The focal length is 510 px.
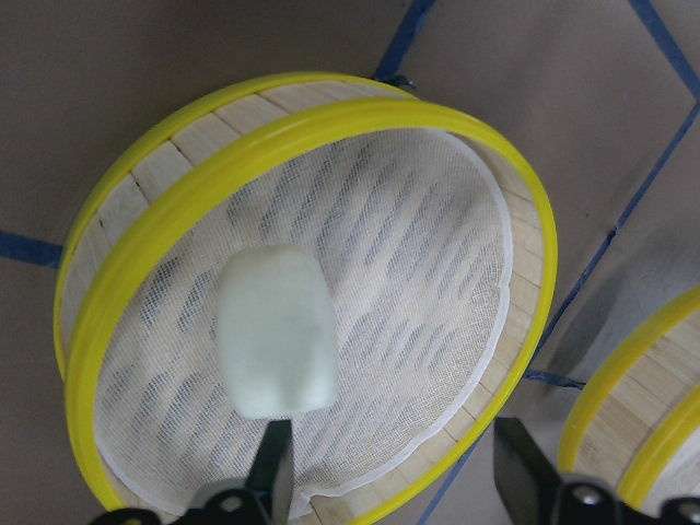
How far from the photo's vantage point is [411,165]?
214mm

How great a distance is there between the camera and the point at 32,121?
0.172 meters

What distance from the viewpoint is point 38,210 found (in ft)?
0.608

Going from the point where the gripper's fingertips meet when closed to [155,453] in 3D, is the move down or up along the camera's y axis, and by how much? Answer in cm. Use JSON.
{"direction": "down", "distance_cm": 2.3}

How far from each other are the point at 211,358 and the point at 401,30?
0.540ft

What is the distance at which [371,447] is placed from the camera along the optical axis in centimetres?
29.4

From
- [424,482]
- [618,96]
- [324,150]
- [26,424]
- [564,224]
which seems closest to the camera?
[324,150]

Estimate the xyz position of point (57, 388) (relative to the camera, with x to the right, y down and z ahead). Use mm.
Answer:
(-128, 54, 220)

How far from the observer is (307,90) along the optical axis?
0.618 feet

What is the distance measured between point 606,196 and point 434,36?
0.191m

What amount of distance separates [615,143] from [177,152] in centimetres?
28.3

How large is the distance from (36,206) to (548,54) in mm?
252

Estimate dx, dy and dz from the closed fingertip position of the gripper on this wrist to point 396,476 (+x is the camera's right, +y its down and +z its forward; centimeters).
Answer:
(1.2, 6.2, 12.6)

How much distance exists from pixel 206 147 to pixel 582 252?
297mm

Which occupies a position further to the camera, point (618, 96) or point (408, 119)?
point (618, 96)

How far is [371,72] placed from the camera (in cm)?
22.5

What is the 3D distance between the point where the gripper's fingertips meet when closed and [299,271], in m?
0.084

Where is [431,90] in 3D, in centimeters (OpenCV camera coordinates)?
(3.8, -8.4, 24.4)

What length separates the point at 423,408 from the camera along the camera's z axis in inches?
11.60

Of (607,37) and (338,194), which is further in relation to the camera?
(607,37)

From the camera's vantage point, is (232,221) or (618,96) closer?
(232,221)

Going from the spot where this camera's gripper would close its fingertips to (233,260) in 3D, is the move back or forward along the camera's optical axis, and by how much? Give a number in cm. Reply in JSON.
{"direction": "forward", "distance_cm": 4.0}

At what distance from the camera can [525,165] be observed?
215 millimetres

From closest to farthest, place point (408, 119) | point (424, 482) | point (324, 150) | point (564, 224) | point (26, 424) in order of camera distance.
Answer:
point (408, 119) → point (324, 150) → point (26, 424) → point (424, 482) → point (564, 224)

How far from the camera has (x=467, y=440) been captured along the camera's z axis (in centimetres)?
28.5

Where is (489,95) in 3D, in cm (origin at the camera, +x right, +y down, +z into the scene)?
(7.1, -8.8, 26.3)

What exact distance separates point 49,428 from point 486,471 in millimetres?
354
